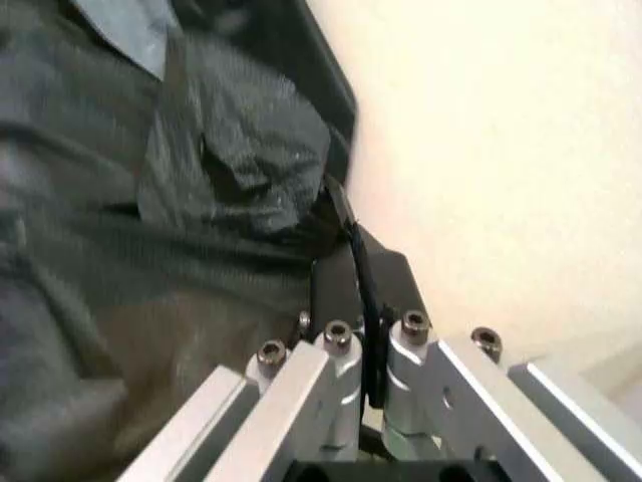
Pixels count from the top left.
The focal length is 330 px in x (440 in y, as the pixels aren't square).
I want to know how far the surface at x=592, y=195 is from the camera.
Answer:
approx. 31.3 cm
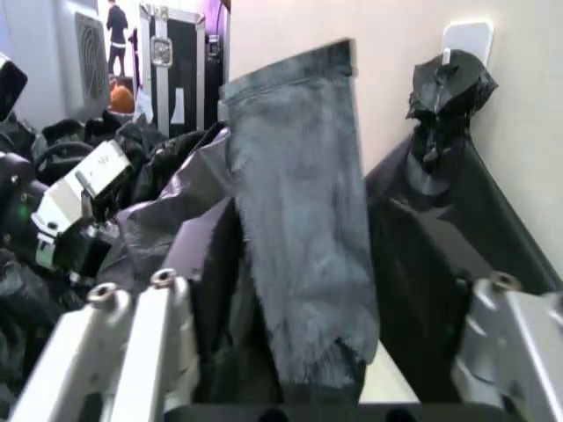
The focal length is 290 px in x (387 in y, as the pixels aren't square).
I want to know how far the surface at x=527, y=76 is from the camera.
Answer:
approx. 27.3 cm
